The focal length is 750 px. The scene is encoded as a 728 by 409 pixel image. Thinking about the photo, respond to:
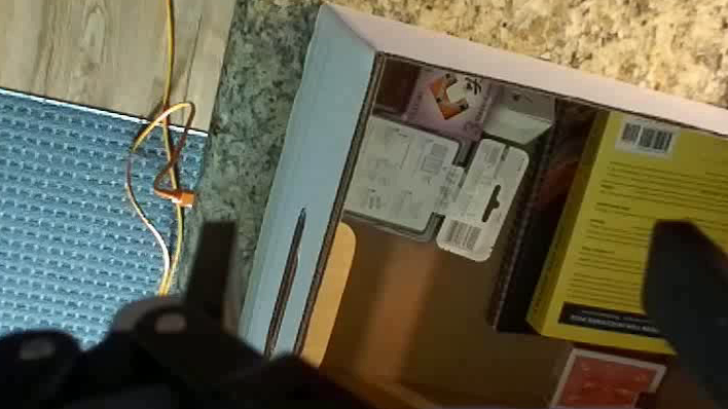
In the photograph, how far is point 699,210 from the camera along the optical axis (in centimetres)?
63.5

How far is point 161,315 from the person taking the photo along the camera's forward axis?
0.372 feet

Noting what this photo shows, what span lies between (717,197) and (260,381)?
0.617m

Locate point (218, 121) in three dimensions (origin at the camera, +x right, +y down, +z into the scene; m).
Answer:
(-0.118, -0.067, 0.600)

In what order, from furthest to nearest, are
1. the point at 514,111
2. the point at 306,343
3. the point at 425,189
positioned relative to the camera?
the point at 425,189 → the point at 514,111 → the point at 306,343

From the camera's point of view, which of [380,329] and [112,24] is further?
[112,24]

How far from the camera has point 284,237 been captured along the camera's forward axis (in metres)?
0.485

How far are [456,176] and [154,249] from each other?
1.099 meters

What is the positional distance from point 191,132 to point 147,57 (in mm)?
172

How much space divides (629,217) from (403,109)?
0.213 metres

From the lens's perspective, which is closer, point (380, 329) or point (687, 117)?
point (687, 117)

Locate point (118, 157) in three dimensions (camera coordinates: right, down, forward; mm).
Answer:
(-500, -95, 1497)

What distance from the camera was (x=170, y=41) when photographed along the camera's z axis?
1.460 meters

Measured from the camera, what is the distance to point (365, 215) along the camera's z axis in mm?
615

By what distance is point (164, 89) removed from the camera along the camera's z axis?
1.488 metres

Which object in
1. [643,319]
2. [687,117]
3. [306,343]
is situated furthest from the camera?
[643,319]

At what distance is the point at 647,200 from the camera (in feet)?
2.050

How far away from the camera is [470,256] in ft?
2.092

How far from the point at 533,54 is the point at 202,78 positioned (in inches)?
39.24

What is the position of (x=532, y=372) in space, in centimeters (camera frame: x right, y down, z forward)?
(15.2, 15.3, 70.7)

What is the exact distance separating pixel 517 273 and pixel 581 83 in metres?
0.236

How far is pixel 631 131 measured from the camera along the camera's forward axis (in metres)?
0.606

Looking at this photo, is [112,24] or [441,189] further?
[112,24]
